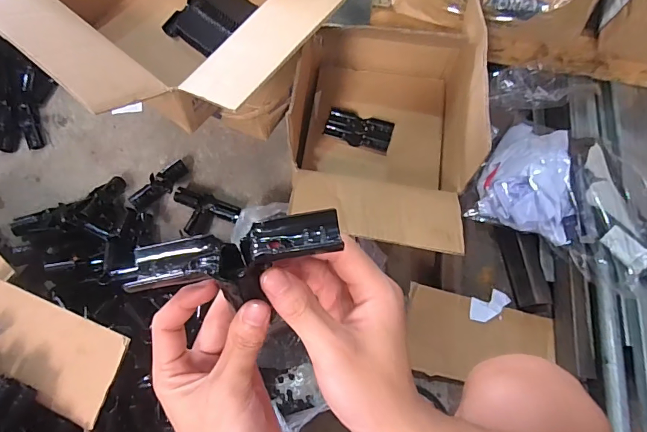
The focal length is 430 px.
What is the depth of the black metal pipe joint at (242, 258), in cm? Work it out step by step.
Edges: (124, 291), (343, 244)
True span ≈ 13.6 cm
Span in pixels = sqrt((343 - 124)^2 + (291 - 244)^2) = 224 px
Distance = focal length * true span / span in pixels = 430 * 13.6 / 224 = 26.1 cm
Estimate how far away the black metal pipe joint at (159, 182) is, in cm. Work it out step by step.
Edges: (130, 206), (190, 162)
True span ≈ 14.7 cm
Span in pixels = sqrt((190 - 130)^2 + (206 - 162)^2) = 74 px
Distance = focal length * true span / span in pixels = 430 * 14.7 / 74 = 85.4 cm
